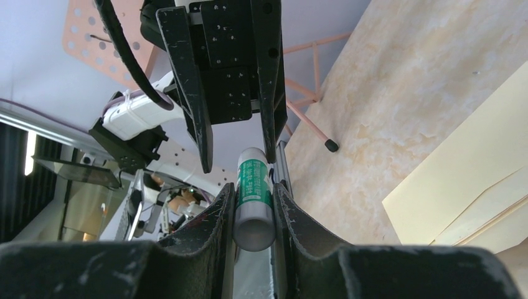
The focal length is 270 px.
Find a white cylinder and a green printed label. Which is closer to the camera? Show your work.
White cylinder: at (253, 228), depth ≈ 11.4 cm
Green printed label: at (253, 187), depth ≈ 13.5 cm
Comparison: 11.4 < 13.5
Answer: white cylinder
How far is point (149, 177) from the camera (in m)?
0.886
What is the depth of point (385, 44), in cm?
52.9
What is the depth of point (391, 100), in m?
0.446
